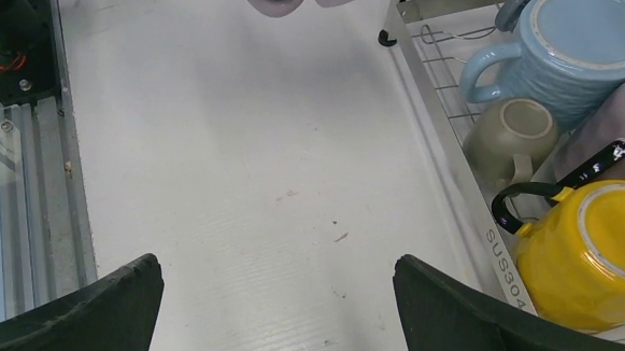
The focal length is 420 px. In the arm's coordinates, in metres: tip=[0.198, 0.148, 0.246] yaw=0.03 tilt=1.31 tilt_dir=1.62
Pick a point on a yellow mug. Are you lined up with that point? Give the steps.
Yellow mug: pixel (568, 252)
Where the gripper would land if it went straight down: (295, 347)
Gap right in the image: about 0.173 m
Gap up in the image: about 0.040 m
Image right, in the arm's axes = (cos(yaw), sin(yaw)) = (cos(0.03), sin(0.03)) = (1.000, 0.030)
Image up, in the arm's axes = (-sin(yaw), cos(yaw)) = (-0.030, 1.000)
Move = gap right * image right + gap up * image up = 0.173 * (1.000, 0.030) + 0.040 * (-0.030, 1.000) = (0.172, 0.045) m
New position = tip + move = (0.198, 0.148) + (0.172, 0.045) = (0.370, 0.193) m
Length of the move = sqrt(0.172^2 + 0.045^2) = 0.178 m
Lined up (within 0.02 m)? 0.178 >= 0.02, so no
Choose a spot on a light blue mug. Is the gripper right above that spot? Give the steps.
Light blue mug: pixel (564, 58)
Where the gripper would land if it went straight down: (295, 347)
Gap right in the image: about 0.209 m
Gap up in the image: about 0.193 m
Image right, in the arm's axes = (cos(yaw), sin(yaw)) = (cos(0.03), sin(0.03)) = (1.000, 0.030)
Image up, in the arm's axes = (-sin(yaw), cos(yaw)) = (-0.030, 1.000)
Move = gap right * image right + gap up * image up = 0.209 * (1.000, 0.030) + 0.193 * (-0.030, 1.000) = (0.203, 0.199) m
New position = tip + move = (0.198, 0.148) + (0.203, 0.199) = (0.401, 0.347) m
Length of the move = sqrt(0.203^2 + 0.199^2) = 0.284 m
Lined up (within 0.02 m)? 0.284 >= 0.02, so no
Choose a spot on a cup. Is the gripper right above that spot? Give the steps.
Cup: pixel (513, 136)
Where the gripper would land if it went straight down: (295, 347)
Gap right in the image: about 0.174 m
Gap up in the image: about 0.146 m
Image right, in the arm's axes = (cos(yaw), sin(yaw)) = (cos(0.03), sin(0.03)) = (1.000, 0.030)
Image up, in the arm's axes = (-sin(yaw), cos(yaw)) = (-0.030, 1.000)
Move = gap right * image right + gap up * image up = 0.174 * (1.000, 0.030) + 0.146 * (-0.030, 1.000) = (0.170, 0.151) m
New position = tip + move = (0.198, 0.148) + (0.170, 0.151) = (0.368, 0.299) m
Length of the move = sqrt(0.170^2 + 0.151^2) = 0.227 m
Lined up (within 0.02 m)? 0.227 >= 0.02, so no
